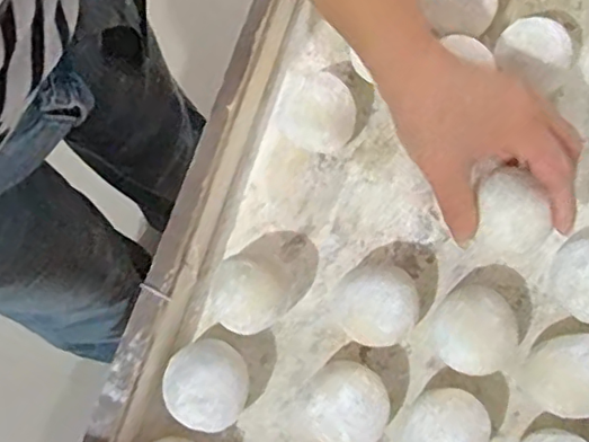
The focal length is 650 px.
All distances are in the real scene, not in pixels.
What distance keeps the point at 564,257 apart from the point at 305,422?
7.99 inches

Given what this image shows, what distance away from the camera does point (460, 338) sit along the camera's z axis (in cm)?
40.7

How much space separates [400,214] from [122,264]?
0.44m

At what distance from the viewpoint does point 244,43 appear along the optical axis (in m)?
0.46

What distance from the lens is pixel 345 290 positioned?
1.391 feet

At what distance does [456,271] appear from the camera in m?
0.46

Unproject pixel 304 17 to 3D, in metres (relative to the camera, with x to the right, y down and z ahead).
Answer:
(0.008, -0.160, 0.514)

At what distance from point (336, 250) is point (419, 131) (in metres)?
0.12

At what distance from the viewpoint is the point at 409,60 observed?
1.182 ft

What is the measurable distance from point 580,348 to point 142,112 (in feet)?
1.78

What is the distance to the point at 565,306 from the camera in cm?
42.6

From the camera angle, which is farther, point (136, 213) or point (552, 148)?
point (136, 213)

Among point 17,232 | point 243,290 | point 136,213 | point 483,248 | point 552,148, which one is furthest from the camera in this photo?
point 136,213

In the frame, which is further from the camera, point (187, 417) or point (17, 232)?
point (17, 232)

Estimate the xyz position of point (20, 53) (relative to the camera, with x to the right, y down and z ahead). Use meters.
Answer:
(-0.134, -0.082, 0.326)

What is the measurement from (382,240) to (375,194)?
36 mm

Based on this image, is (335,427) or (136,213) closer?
(335,427)

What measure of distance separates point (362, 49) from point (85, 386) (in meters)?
1.09

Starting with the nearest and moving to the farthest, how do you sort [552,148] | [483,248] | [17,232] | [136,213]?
[552,148] → [483,248] → [17,232] → [136,213]

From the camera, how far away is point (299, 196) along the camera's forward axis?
0.48 meters

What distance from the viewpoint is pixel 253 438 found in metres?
0.44

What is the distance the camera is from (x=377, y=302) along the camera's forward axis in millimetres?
411

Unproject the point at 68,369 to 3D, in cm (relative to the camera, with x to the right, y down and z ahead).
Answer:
(-44.4, 29.1, 130.6)
